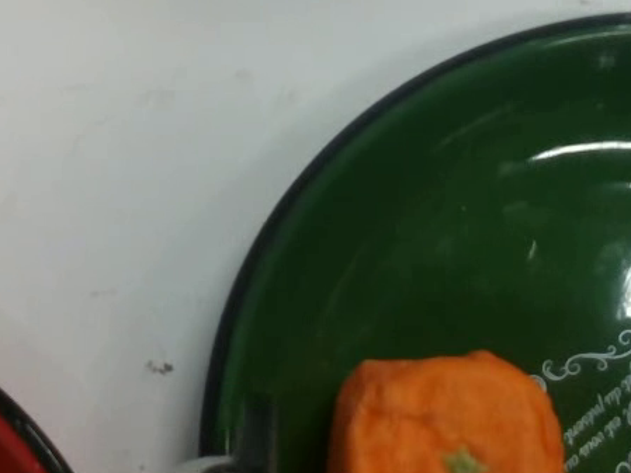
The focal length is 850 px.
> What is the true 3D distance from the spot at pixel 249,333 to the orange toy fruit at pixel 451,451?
Just about 5.7 centimeters.
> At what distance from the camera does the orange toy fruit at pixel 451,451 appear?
Looks like 19.4 centimeters.
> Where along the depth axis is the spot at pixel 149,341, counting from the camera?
Estimated at 24.6 centimeters.
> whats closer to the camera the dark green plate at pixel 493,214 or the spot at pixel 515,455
I'd say the spot at pixel 515,455.
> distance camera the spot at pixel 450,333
23.8 centimeters, roughly.
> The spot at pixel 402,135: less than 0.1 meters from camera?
No.
